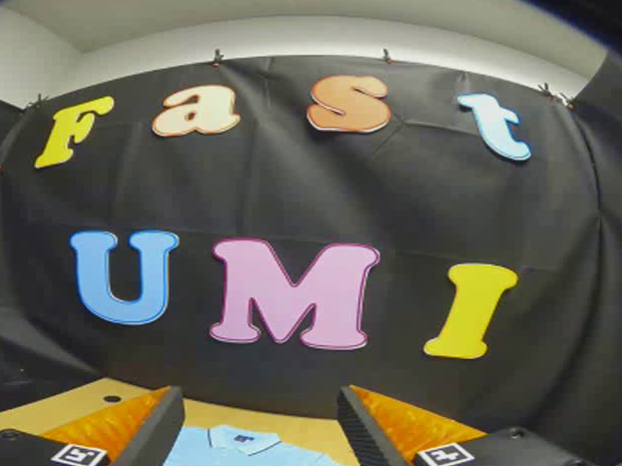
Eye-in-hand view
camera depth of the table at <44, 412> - 0.520 meters.
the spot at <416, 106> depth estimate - 0.704 meters.
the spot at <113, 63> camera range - 0.997 meters.
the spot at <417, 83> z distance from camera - 0.704 meters.
